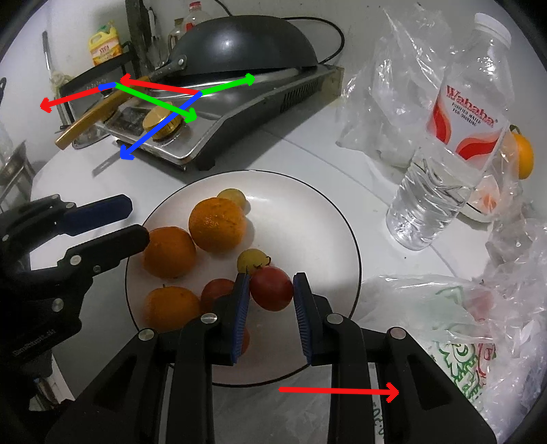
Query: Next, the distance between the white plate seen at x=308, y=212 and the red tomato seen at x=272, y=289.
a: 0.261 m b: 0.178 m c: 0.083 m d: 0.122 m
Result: c
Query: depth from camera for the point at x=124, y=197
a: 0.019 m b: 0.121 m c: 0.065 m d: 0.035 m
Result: b
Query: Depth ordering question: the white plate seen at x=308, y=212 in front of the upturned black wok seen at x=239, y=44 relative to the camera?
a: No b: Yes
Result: b
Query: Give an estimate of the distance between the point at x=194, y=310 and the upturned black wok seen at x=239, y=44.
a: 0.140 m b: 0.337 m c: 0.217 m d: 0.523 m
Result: b
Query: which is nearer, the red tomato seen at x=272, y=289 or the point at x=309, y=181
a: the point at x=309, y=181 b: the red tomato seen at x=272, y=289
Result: b
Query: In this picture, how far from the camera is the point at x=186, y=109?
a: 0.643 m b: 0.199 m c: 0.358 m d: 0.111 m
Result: b
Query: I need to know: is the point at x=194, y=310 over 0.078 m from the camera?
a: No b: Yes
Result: b
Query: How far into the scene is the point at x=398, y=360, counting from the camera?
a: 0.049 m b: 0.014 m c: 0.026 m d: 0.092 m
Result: a
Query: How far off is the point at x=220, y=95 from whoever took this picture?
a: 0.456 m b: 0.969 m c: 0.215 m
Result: c
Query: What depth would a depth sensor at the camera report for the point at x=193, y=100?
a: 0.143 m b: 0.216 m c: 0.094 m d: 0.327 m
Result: b
